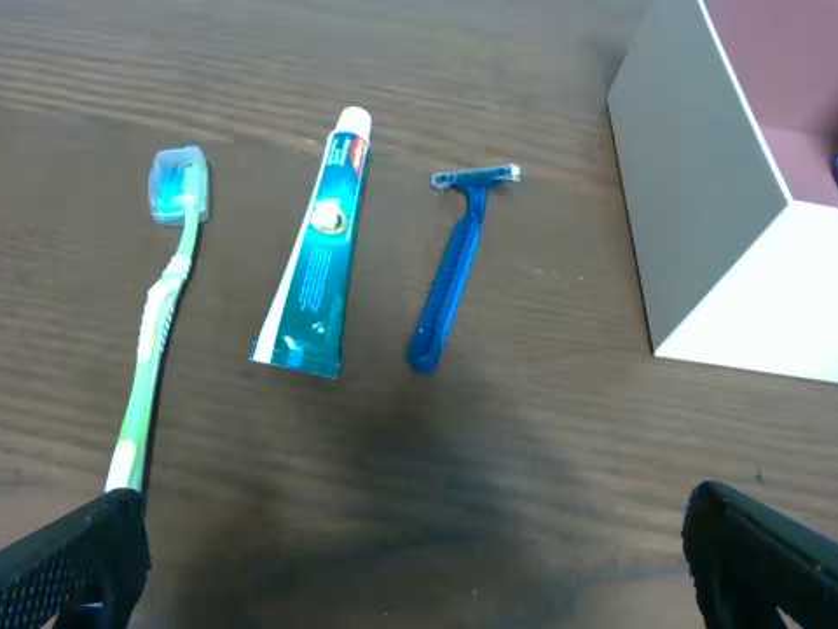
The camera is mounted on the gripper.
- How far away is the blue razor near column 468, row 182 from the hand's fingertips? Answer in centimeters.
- Around 21.9 cm.
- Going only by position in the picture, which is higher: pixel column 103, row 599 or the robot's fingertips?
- The robot's fingertips.
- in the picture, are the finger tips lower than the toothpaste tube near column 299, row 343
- Yes.
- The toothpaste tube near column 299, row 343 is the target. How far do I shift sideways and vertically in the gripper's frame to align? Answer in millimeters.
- Left by 40 mm; down by 34 mm.
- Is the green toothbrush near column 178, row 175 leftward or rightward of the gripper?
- Left.
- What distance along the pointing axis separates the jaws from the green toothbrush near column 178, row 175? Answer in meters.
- Around 0.187 m.
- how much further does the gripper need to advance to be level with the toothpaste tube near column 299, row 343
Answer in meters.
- Around 0.121 m.
